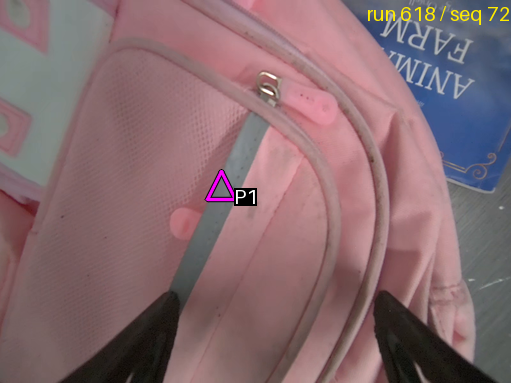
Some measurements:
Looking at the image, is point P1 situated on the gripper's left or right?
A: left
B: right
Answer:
A: left
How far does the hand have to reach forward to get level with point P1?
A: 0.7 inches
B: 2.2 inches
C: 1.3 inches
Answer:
A: 0.7 inches
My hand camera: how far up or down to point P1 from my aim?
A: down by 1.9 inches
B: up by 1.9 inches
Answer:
B: up by 1.9 inches
